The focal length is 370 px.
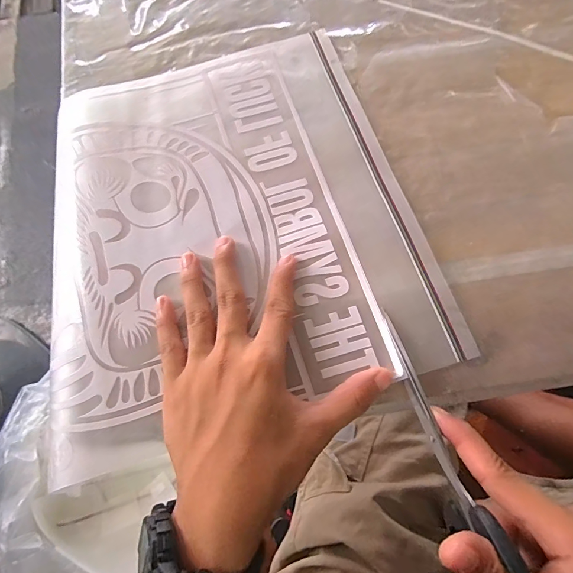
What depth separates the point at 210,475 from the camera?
7.26 inches

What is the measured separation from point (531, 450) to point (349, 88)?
1.917 feet

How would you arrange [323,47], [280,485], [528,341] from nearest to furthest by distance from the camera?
[280,485], [528,341], [323,47]

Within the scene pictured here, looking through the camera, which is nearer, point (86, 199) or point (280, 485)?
point (280, 485)

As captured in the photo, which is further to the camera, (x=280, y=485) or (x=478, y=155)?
(x=478, y=155)

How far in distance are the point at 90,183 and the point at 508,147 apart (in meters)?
0.33

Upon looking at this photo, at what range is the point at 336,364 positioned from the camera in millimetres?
245

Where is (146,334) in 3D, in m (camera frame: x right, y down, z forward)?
(-0.098, 0.034, 0.249)

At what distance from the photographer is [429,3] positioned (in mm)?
354

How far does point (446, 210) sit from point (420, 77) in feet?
0.42

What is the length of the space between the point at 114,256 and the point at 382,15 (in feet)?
1.04

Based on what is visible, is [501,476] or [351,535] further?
[351,535]

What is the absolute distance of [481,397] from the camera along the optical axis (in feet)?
0.79

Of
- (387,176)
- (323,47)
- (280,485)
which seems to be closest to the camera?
(280,485)

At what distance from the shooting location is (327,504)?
1.280ft

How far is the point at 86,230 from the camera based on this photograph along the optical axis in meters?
0.27

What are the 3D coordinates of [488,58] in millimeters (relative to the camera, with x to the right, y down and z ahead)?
(170, -193, 333)

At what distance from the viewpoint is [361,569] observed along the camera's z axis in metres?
0.36

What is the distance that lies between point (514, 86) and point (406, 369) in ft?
0.85

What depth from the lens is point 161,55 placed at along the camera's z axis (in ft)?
1.07

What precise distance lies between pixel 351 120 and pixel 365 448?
1.151ft

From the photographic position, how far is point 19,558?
50.8 centimetres

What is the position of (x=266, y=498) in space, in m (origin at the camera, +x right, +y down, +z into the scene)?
(-0.011, 0.110, 0.184)
